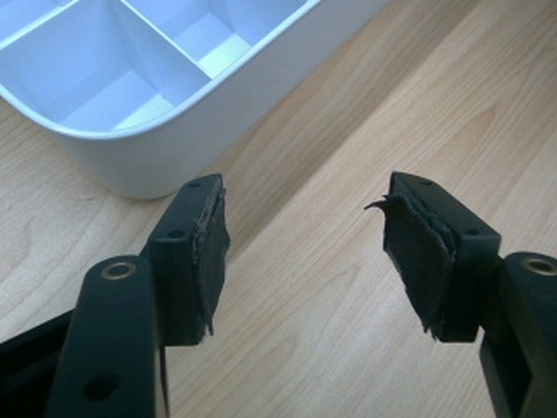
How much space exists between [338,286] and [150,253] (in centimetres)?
13.2

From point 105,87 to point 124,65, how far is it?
16mm

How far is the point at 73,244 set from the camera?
0.181 m

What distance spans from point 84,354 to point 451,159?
8.74 inches

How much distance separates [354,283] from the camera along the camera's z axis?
7.68 inches

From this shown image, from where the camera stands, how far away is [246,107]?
0.567ft

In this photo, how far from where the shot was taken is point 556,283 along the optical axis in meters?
0.068

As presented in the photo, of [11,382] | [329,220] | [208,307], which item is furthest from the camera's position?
[329,220]

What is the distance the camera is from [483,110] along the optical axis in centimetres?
24.0

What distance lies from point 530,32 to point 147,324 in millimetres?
323

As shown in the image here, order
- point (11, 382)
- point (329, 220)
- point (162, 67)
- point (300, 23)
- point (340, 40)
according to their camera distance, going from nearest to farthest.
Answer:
point (11, 382) → point (300, 23) → point (162, 67) → point (329, 220) → point (340, 40)

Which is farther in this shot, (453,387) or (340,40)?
(340,40)

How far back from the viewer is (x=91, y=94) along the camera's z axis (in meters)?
0.199

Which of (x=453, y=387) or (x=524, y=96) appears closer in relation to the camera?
(x=453, y=387)

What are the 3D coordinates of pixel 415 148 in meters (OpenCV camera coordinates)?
(0.081, -0.036, 0.224)

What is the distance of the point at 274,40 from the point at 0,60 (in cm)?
10.6

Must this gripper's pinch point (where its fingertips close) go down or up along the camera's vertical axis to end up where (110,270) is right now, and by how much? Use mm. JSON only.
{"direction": "down", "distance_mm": 17}

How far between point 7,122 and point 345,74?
19.0 centimetres

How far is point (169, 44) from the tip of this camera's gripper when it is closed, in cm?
9.2

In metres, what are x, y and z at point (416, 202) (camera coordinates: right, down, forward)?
(0.034, -0.001, 0.093)

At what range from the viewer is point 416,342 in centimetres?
19.0

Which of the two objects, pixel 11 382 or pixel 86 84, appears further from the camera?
pixel 86 84

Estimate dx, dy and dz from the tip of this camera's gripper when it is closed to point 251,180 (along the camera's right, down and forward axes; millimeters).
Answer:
(-20, -11, 96)

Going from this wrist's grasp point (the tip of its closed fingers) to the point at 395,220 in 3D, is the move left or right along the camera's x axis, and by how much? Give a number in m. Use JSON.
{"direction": "right", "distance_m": 0.027}

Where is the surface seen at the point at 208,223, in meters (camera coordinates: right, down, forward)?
(-0.017, 0.003, 0.089)

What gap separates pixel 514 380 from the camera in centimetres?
6.7

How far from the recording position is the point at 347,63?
0.236 metres
